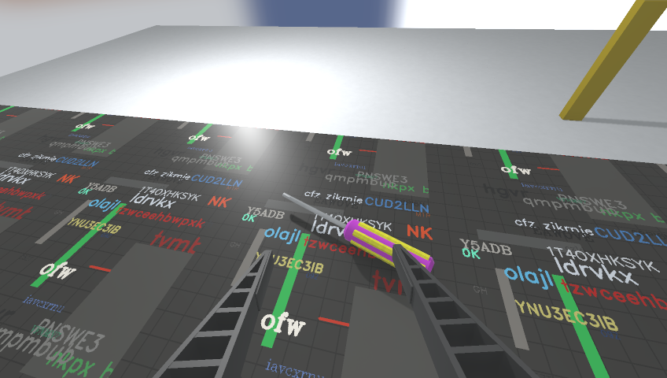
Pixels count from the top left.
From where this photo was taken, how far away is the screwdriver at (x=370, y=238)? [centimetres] 20.9
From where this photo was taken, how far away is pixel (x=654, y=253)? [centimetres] 21.2
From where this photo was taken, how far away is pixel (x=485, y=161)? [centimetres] 30.8
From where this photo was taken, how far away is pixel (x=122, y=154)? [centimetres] 34.6
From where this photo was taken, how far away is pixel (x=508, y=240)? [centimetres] 22.6
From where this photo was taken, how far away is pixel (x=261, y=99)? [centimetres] 219.6
